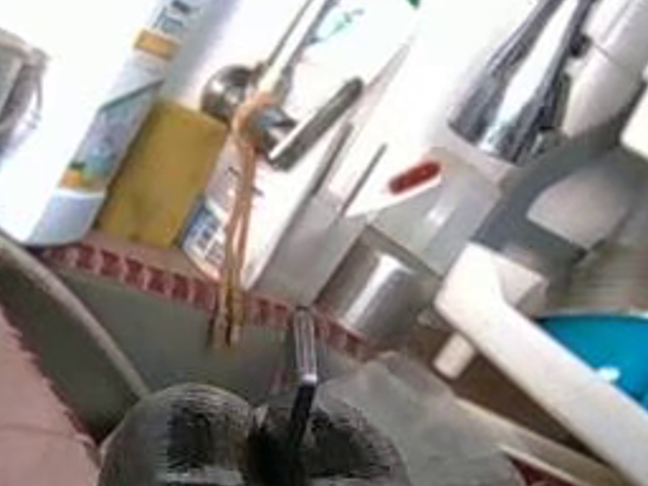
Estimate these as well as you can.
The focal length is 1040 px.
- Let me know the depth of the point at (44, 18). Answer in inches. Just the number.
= 20.7
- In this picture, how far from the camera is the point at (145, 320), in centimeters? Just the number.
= 63.9
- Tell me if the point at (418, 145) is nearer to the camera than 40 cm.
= No
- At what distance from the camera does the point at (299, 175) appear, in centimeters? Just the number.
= 69.7
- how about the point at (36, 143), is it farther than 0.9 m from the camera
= No
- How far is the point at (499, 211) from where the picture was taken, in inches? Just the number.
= 33.8
